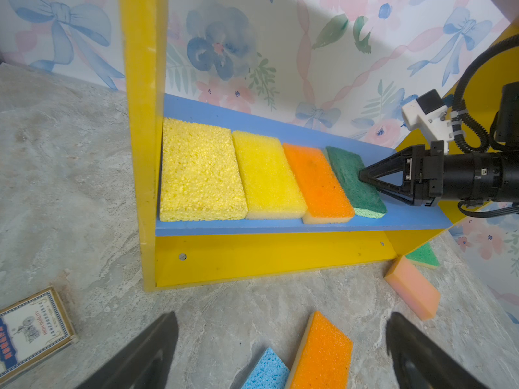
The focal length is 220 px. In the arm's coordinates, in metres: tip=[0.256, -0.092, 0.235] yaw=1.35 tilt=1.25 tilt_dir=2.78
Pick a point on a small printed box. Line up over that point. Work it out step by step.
Small printed box: pixel (36, 338)
Spot straight below the gripper: (201, 384)
Error right in the image ≈ -0.160 m
Error up in the image ≈ 0.027 m
Image right, in the arm's axes = (cos(yaw), sin(yaw)) = (cos(1.35), sin(1.35)) = (0.219, 0.976)
Image up, in the arm's axes = (-sin(yaw), cos(yaw)) = (-0.976, 0.219)
Move = error right × image right + error up × image up = -0.160 × (0.219, 0.976) + 0.027 × (-0.976, 0.219) = (-0.061, -0.150) m
Target = tip + move = (0.256, -0.092) + (-0.061, -0.150) = (0.195, -0.242) m
Distance to move = √((-0.061)² + (-0.150)²) = 0.162 m
Lined up already (within 0.02 m)? 0.162 ≥ 0.02, so no
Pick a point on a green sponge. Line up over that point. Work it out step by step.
Green sponge: pixel (345, 162)
Spot straight below the gripper: (201, 384)
Error right in the image ≈ 0.141 m
Error up in the image ≈ 0.246 m
Image right, in the arm's axes = (cos(yaw), sin(yaw)) = (cos(1.35), sin(1.35)) = (0.219, 0.976)
Image up, in the arm's axes = (-sin(yaw), cos(yaw)) = (-0.976, 0.219)
Move = error right × image right + error up × image up = 0.141 × (0.219, 0.976) + 0.246 × (-0.976, 0.219) = (-0.209, 0.191) m
Target = tip + move = (0.256, -0.092) + (-0.209, 0.191) = (0.047, 0.099) m
Distance to move = √((-0.209)² + 0.191²) = 0.283 m
Lined up already (within 0.02 m)? 0.283 ≥ 0.02, so no
